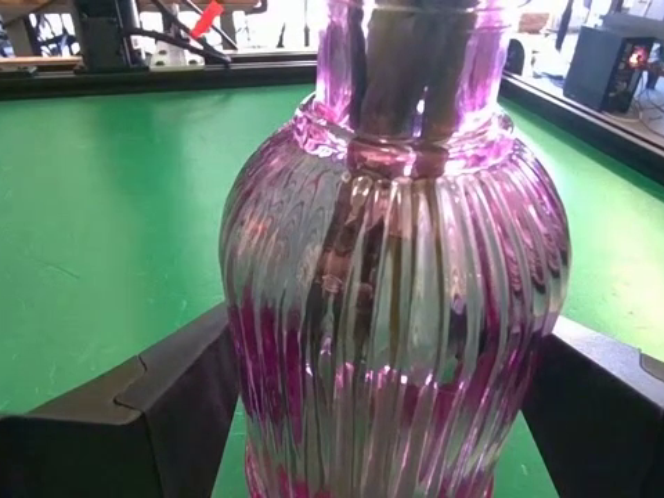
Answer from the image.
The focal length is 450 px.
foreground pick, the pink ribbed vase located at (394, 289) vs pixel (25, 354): the pink ribbed vase located at (394, 289)
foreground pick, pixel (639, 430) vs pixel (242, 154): pixel (639, 430)
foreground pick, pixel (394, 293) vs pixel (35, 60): pixel (394, 293)
